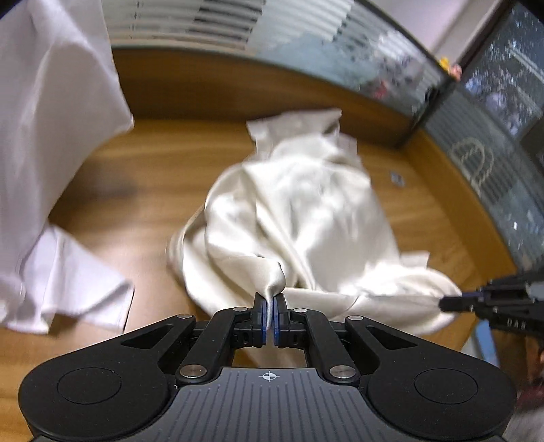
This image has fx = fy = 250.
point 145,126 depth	14.8 in.
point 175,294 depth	9.9 in.
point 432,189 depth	26.9 in.
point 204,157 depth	15.1 in.
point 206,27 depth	12.1 in.
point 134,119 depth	14.8 in.
